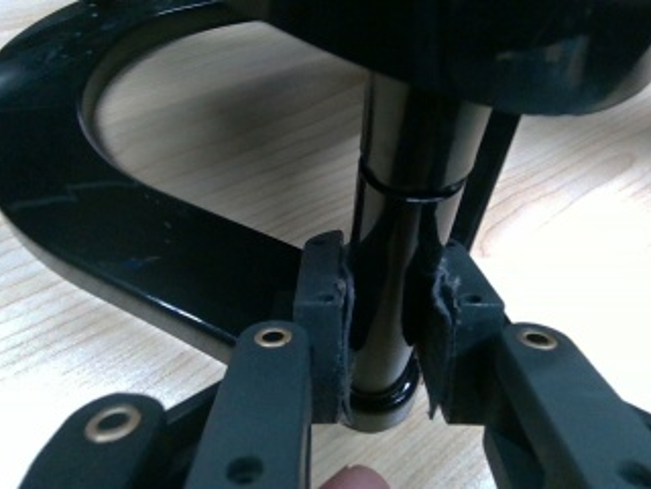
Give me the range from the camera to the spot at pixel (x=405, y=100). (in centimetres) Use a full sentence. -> Looking through the camera, the spot at pixel (x=405, y=100) is about 6.1 cm away.
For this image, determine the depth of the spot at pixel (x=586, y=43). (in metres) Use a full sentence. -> Measured from the camera, the spot at pixel (x=586, y=43) is 0.043 m away.
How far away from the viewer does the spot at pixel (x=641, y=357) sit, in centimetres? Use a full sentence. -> The distance between the lens and the spot at pixel (x=641, y=357) is 12.9 cm.
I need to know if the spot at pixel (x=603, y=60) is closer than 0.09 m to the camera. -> Yes
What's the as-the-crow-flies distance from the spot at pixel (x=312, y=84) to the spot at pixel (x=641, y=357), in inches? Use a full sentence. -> The Euclidean distance from the spot at pixel (x=312, y=84) to the spot at pixel (x=641, y=357) measures 7.2 in.
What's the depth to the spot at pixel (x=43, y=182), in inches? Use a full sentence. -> In this image, the depth of the spot at pixel (x=43, y=182) is roughly 5.4 in.
